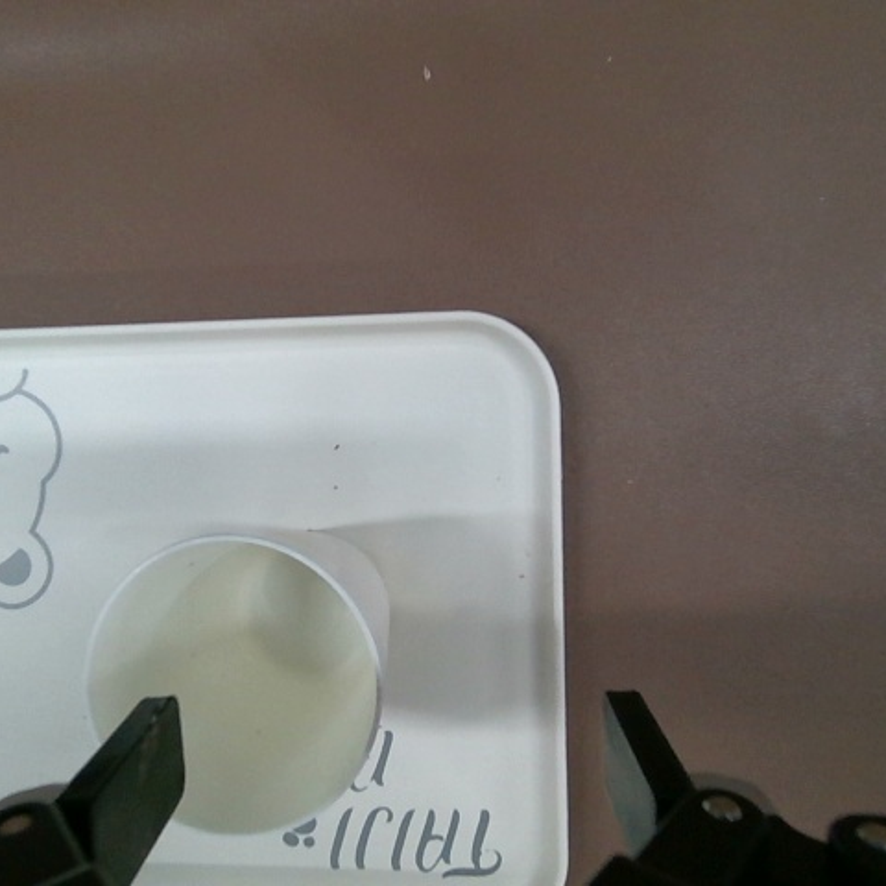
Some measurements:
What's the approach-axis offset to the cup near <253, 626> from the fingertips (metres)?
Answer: Estimated 0.10 m.
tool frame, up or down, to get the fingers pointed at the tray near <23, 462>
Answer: You'd move up.
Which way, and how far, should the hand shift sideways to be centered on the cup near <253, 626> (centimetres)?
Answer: It comes to 6 cm left.
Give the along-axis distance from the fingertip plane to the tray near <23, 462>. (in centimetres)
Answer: 11 cm ahead.
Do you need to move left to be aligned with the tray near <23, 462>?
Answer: yep
